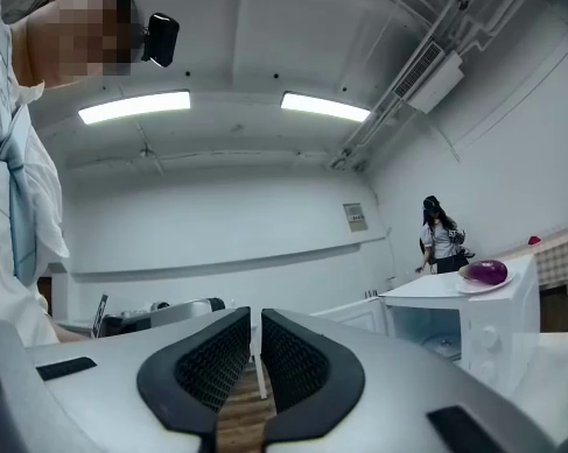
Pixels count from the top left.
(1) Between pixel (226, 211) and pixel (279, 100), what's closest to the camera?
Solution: Pixel (279, 100).
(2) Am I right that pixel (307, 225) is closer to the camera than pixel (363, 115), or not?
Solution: Nope.
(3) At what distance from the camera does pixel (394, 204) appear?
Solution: 3.14 metres.
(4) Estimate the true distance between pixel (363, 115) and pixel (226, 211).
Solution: 2.28 metres.
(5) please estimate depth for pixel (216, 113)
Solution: 1.96 metres.
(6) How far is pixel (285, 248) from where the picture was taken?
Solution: 2.65 metres.
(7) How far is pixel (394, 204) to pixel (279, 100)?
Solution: 2.71 metres.
